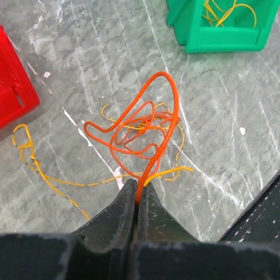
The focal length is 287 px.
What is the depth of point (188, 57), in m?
0.368
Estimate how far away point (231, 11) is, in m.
0.373
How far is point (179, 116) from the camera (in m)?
0.340
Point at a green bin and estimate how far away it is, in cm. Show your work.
Position in the image: (221, 38)
Endpoints: (167, 22), (273, 22)
Size in the image = 273 - 167 = 106 px
Real size: about 13.3 cm
Depth = focal length * real size / size in the image = 287 * 13.3 / 106 = 36.0 cm
